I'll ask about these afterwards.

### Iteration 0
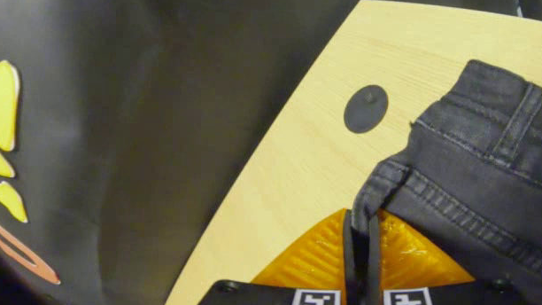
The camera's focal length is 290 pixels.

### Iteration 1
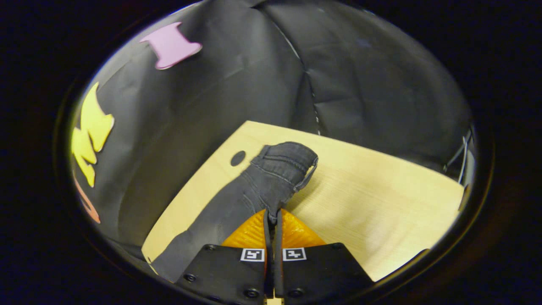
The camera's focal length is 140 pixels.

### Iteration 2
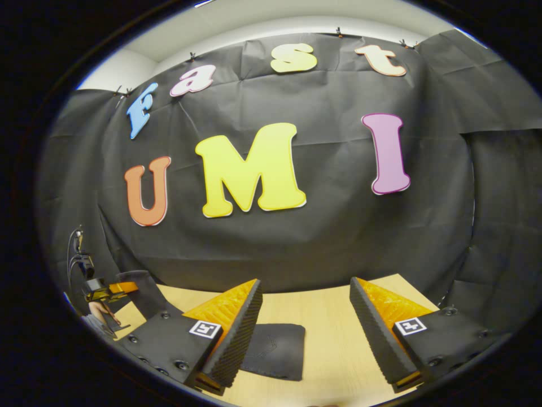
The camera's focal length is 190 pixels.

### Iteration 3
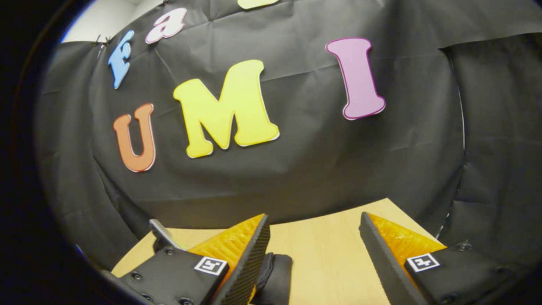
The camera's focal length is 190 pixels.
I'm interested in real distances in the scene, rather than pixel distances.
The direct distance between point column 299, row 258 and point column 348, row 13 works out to 1003 millimeters.
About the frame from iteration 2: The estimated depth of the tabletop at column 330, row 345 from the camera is 334 millimeters.
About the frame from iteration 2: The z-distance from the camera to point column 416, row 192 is 485 millimeters.
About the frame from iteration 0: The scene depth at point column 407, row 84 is 249 millimeters.
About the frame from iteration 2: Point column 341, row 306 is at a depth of 515 millimeters.
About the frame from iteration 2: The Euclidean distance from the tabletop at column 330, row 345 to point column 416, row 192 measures 625 millimeters.
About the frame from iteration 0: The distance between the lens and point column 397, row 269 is 90 millimeters.
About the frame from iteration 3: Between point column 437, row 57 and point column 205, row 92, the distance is 923 millimeters.
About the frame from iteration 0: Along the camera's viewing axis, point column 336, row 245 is 113 millimeters out.
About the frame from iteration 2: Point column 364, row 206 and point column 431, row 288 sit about 562 millimeters from each other.
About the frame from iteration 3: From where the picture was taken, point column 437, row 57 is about 420 millimeters away.
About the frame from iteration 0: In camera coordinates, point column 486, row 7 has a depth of 398 millimeters.
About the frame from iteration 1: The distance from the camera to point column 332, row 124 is 743 millimeters.
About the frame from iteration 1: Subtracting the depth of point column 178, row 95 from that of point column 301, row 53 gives 155 millimeters.
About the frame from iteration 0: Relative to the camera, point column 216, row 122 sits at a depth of 434 millimeters.
